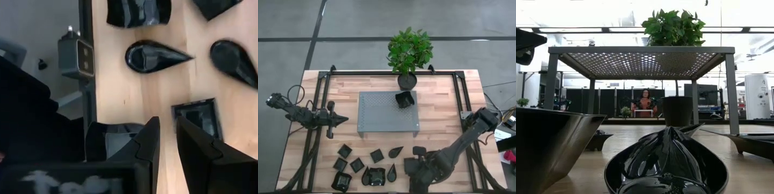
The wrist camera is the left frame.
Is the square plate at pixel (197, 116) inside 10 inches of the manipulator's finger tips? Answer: Yes
